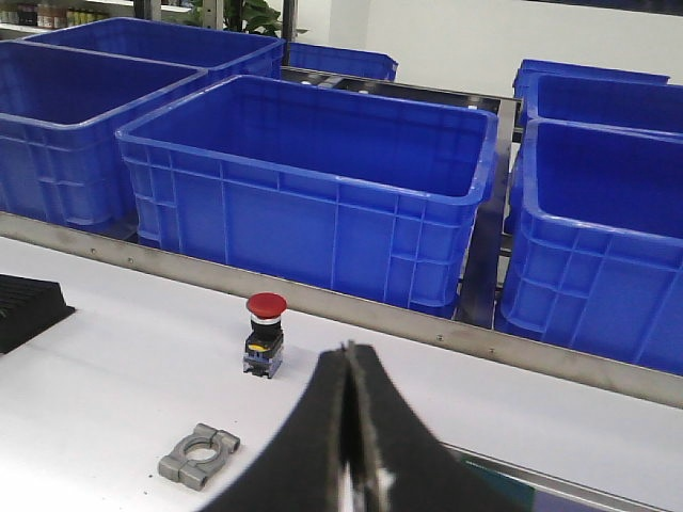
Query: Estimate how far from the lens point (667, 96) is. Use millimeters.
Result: Around 976 mm.
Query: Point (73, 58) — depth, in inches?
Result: Around 37.2 in.
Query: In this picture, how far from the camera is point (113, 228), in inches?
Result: Around 28.3 in.
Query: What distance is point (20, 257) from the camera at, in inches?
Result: Around 27.3 in.
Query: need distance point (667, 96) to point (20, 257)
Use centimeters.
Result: Around 109.8 cm.
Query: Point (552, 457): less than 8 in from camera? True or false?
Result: False.
